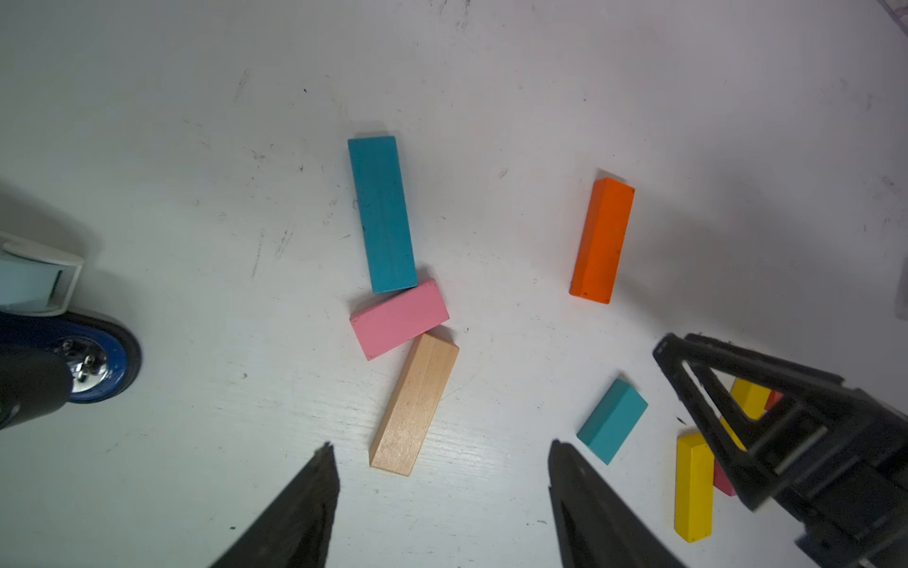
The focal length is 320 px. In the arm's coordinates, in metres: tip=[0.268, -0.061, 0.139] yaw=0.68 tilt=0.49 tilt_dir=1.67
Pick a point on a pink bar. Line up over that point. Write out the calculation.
Pink bar: pixel (392, 322)
Where the gripper would land: (399, 351)
Error right in the image: about -0.003 m
Error up in the image: about 0.018 m
Image right, in the arm's axes = (cos(yaw), sin(yaw)) = (cos(0.68), sin(0.68)) = (0.778, 0.629)
Image up, in the arm's axes = (-sin(yaw), cos(yaw)) = (-0.629, 0.778)
Move = error right * image right + error up * image up = -0.003 * (0.778, 0.629) + 0.018 * (-0.629, 0.778) = (-0.014, 0.012) m
Goal = tip + move = (0.268, -0.061) + (-0.014, 0.012) = (0.254, -0.049) m
Length of the move = sqrt((-0.014)^2 + 0.012^2) = 0.018 m
Lined up before the move (within 0.02 m)? 0.018 < 0.02, so yes
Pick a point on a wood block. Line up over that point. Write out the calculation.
Wood block: pixel (421, 383)
Where the gripper would land: (399, 351)
Error right in the image: about 0.014 m
Error up in the image: about -0.022 m
Image right, in the arm's axes = (cos(yaw), sin(yaw)) = (cos(0.68), sin(0.68)) = (0.778, 0.629)
Image up, in the arm's axes = (-sin(yaw), cos(yaw)) = (-0.629, 0.778)
Move = error right * image right + error up * image up = 0.014 * (0.778, 0.629) + (-0.022) * (-0.629, 0.778) = (0.025, -0.008) m
Goal = tip + move = (0.268, -0.061) + (0.025, -0.008) = (0.293, -0.069) m
Length of the move = sqrt(0.025^2 + (-0.008)^2) = 0.026 m
Lined up before the move (within 0.02 m)? 0.026 >= 0.02, so no
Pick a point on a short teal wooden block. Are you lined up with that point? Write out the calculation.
Short teal wooden block: pixel (616, 415)
Where the gripper would land: (399, 351)
Error right in the image: about 0.178 m
Error up in the image: about -0.066 m
Image right, in the arm's axes = (cos(yaw), sin(yaw)) = (cos(0.68), sin(0.68)) = (0.778, 0.629)
Image up, in the arm's axes = (-sin(yaw), cos(yaw)) = (-0.629, 0.778)
Move = error right * image right + error up * image up = 0.178 * (0.778, 0.629) + (-0.066) * (-0.629, 0.778) = (0.180, 0.061) m
Goal = tip + move = (0.268, -0.061) + (0.180, 0.061) = (0.448, 0.000) m
Length of the move = sqrt(0.180^2 + 0.061^2) = 0.190 m
Lined up (within 0.02 m)? 0.190 >= 0.02, so no
